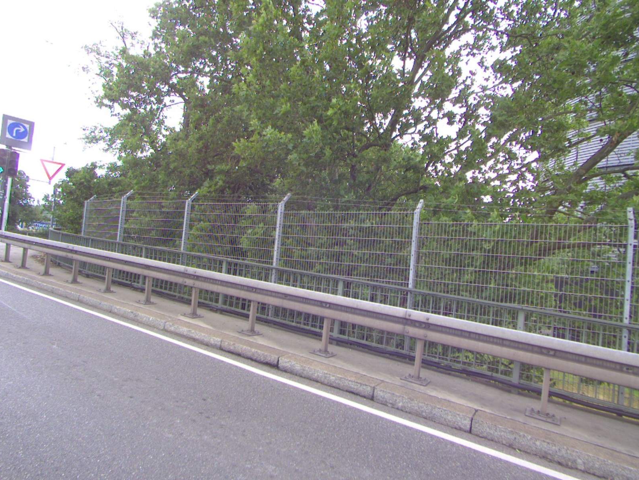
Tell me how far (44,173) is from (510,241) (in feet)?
52.2

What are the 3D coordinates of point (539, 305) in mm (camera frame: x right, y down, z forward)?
(3050, 874, 5414)

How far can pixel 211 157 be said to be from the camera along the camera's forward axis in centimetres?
1201

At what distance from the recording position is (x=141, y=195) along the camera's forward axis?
13026mm

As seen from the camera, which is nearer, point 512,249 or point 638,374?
point 638,374

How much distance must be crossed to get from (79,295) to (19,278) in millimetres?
2578

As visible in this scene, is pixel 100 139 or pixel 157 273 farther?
pixel 100 139

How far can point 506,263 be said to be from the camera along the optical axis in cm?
632

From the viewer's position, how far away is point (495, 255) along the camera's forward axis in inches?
223

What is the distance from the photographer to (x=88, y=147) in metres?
20.5

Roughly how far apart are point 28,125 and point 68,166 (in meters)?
2.95

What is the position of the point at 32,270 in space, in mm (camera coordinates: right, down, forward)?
(-7498, 758, 10378)

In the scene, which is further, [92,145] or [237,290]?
[92,145]

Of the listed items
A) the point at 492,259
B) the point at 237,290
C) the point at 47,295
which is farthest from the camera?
the point at 47,295

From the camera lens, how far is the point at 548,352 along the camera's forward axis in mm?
3950

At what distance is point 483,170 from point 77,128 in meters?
19.8

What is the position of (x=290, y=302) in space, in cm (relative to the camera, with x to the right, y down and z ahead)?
(-41, 85, 556)

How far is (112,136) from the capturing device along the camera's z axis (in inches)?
742

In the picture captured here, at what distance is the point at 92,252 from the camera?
8.33 m

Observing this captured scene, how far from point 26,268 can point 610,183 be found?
18088mm

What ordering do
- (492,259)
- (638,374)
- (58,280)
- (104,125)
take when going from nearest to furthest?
(638,374)
(492,259)
(58,280)
(104,125)

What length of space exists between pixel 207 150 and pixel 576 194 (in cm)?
973

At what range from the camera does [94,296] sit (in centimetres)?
759
